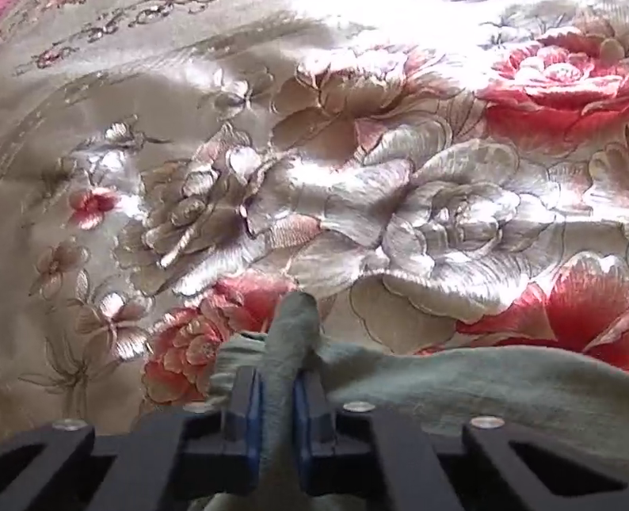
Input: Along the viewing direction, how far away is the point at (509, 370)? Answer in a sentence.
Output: The point at (509, 370) is at a depth of 14.6 centimeters.
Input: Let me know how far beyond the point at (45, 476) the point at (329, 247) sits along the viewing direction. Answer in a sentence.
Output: The camera's distance to the point at (329, 247) is greater than its distance to the point at (45, 476) by 19.8 centimeters.
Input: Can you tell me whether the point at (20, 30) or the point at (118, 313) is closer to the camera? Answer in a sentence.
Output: The point at (20, 30) and the point at (118, 313) differ in depth, and the closer of them is the point at (118, 313).
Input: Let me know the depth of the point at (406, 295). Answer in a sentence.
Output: In this image, the depth of the point at (406, 295) is roughly 23.6 centimeters.
